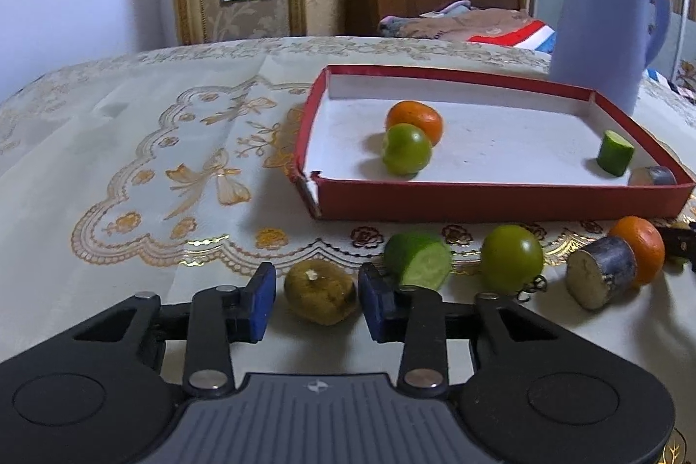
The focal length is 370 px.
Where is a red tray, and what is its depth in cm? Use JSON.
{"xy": [515, 154], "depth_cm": 26.9}
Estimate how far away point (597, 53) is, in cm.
35.0
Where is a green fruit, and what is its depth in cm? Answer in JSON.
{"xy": [406, 154], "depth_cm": 23.2}
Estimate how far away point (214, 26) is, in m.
0.857
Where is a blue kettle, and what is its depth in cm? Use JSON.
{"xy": [610, 30], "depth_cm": 32.6}
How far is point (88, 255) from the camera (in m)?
0.185
